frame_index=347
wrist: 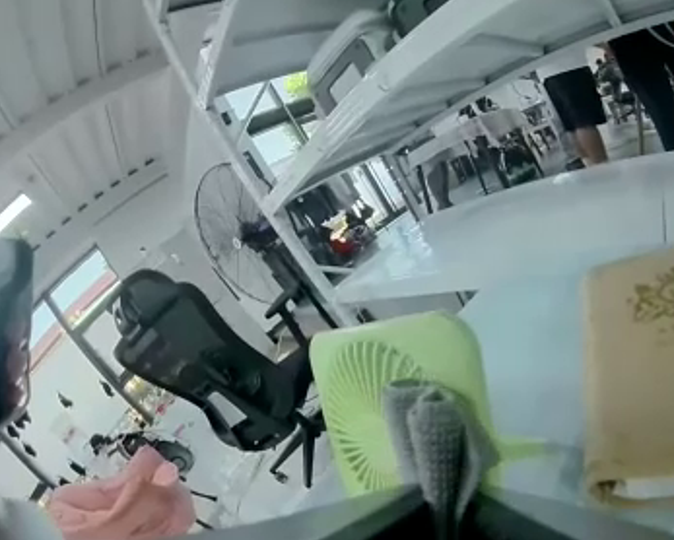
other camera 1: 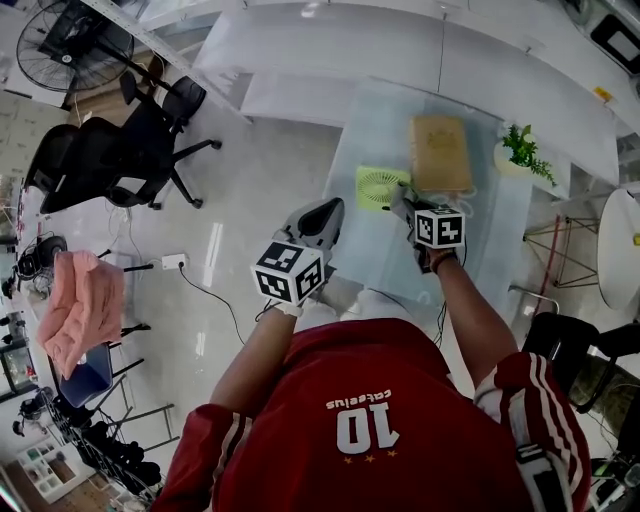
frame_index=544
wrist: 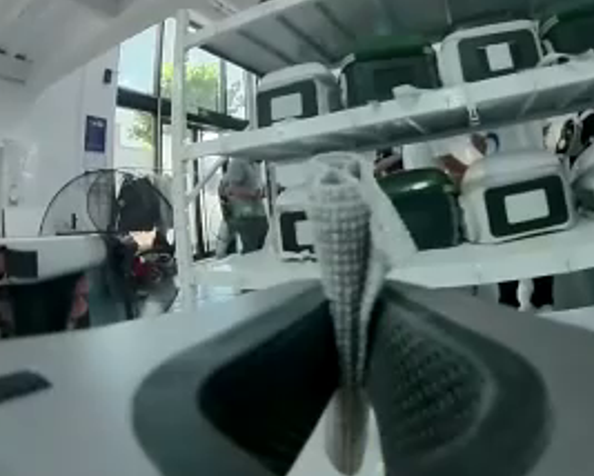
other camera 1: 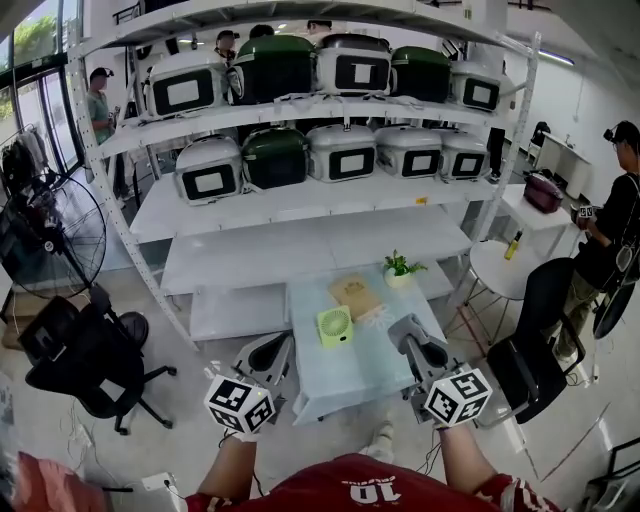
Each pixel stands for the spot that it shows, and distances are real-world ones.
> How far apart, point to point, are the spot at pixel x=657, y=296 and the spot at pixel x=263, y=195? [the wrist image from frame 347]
105.1 centimeters
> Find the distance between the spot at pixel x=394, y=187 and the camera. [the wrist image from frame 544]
101.0 centimeters
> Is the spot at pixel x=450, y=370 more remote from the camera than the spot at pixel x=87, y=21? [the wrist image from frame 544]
no
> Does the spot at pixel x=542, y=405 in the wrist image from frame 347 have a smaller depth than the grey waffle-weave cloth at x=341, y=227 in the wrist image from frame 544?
no
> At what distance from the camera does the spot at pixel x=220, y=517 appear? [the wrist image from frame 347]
151.1 centimeters
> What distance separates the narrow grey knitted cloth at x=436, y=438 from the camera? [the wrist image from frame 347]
7.6 centimeters
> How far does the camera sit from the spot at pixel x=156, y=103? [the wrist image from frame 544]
479.7 centimeters
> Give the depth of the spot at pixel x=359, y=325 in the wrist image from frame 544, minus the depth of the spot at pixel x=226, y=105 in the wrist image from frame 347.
-424.0 centimeters
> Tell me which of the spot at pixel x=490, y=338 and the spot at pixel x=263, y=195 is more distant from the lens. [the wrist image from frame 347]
the spot at pixel x=263, y=195
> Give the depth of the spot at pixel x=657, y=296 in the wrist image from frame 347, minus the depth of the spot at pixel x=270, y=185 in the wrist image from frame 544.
-159.6 centimeters
